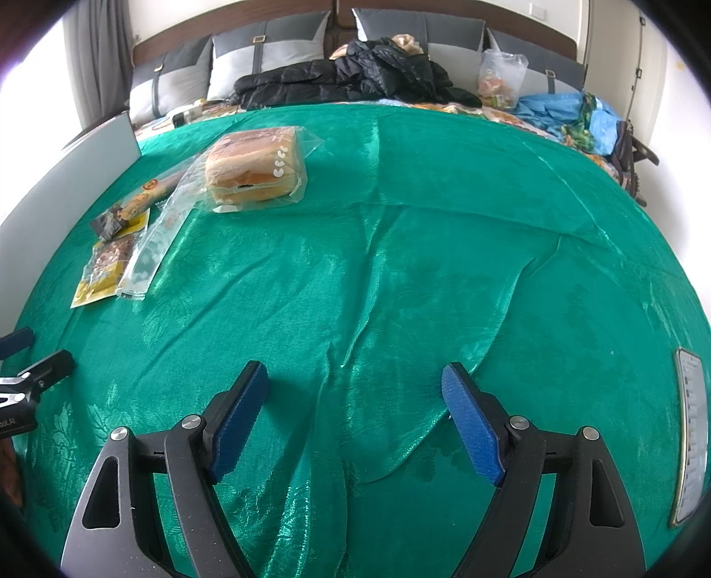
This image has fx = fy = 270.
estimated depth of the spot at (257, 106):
68 cm
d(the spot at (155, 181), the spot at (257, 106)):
66 cm
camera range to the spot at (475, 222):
19 cm
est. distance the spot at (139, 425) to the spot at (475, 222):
25 cm
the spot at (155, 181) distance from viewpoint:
22 cm
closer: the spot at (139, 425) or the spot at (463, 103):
the spot at (139, 425)
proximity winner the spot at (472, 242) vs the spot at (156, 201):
the spot at (472, 242)
